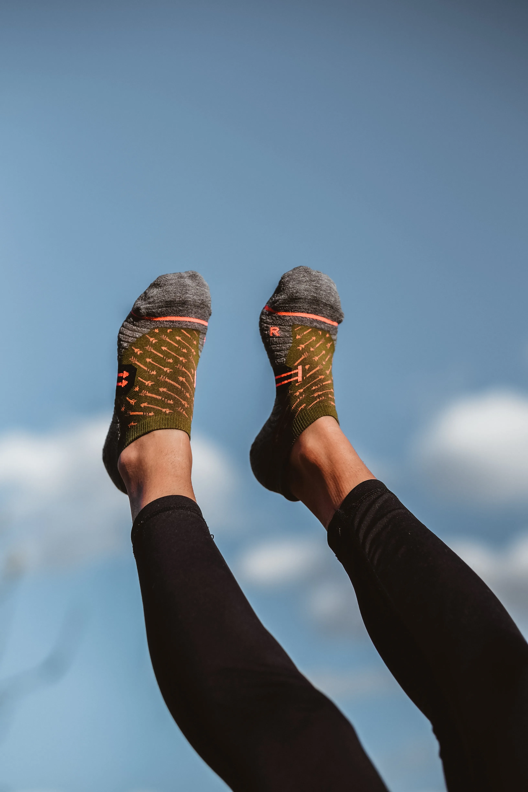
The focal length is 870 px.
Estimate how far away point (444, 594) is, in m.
0.53
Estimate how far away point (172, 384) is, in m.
0.78
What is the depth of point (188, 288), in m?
0.84
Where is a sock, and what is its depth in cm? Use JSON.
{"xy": [297, 367], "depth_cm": 81.7}
